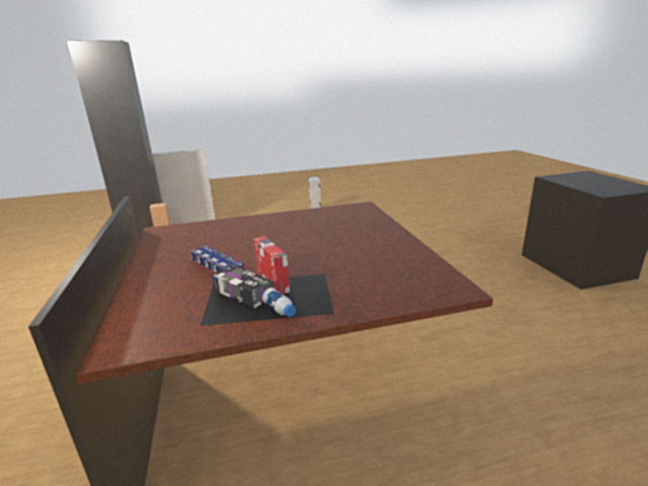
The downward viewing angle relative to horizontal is 23°.
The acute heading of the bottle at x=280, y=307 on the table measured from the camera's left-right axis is 52°.
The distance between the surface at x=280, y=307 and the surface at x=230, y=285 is 19.1 cm.
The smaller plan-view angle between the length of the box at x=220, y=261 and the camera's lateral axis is 44°.
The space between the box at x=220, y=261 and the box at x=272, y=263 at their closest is 4.2 cm.
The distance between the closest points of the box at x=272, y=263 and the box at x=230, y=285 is 1.1 cm.
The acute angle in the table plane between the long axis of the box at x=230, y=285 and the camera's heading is 51°.
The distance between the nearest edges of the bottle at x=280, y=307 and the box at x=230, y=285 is 1.3 cm.
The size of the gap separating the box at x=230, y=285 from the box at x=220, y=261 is 1.3 cm.
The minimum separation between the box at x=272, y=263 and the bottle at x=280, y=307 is 2.5 cm.
